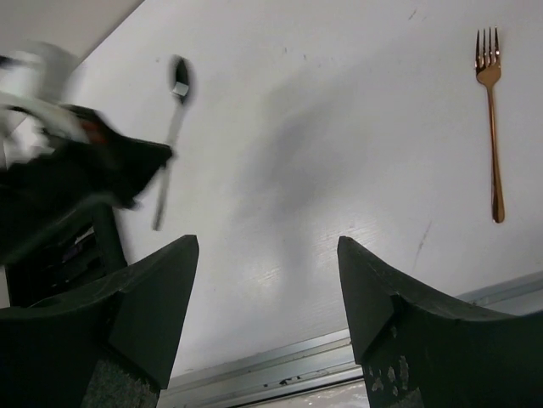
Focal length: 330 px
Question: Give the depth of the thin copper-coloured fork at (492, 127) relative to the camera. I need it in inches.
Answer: approximately 14.3 in

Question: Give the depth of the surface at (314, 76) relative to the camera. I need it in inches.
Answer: approximately 18.5 in

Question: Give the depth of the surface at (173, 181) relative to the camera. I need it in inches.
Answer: approximately 22.9 in

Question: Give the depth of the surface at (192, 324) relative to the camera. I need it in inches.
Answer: approximately 21.3 in

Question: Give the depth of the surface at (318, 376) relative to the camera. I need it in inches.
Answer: approximately 17.4 in

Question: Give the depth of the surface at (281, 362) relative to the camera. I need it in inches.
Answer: approximately 18.4 in

